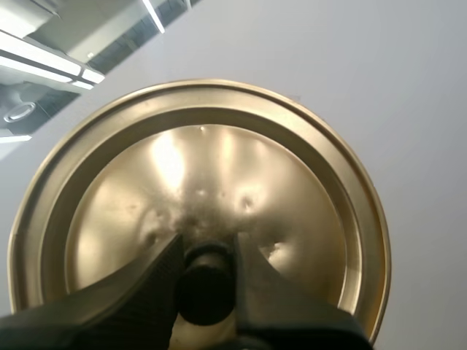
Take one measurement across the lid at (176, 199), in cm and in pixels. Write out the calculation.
True span: about 16.0 cm
Opposite edges: (29, 187), (384, 217)
Span in the image = sqrt((384 - 29)^2 + (217 - 187)^2) = 356 px
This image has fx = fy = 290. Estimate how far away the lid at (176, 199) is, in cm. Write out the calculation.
Depth = focal length * true span / span in the image = 290 * 16.0 / 356 = 13.0 cm
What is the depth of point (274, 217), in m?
0.14
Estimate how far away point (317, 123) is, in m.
0.13
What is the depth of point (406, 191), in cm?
31.8
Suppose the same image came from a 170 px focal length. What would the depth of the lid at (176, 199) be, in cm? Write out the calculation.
Depth = focal length * true span / span in the image = 170 * 16.0 / 356 = 7.6 cm
